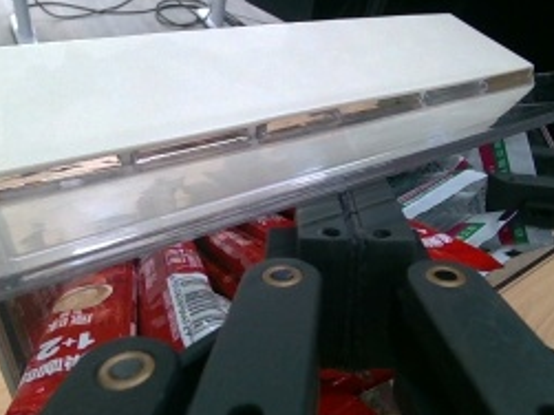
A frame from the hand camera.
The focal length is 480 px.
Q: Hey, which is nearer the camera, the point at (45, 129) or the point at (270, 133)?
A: the point at (45, 129)
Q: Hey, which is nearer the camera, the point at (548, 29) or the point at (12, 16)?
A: the point at (548, 29)
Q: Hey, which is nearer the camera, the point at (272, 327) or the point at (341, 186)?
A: the point at (272, 327)
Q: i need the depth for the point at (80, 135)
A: 143 millimeters
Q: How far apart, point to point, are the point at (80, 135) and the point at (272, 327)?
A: 103 millimeters
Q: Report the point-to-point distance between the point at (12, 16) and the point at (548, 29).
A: 1847 millimeters
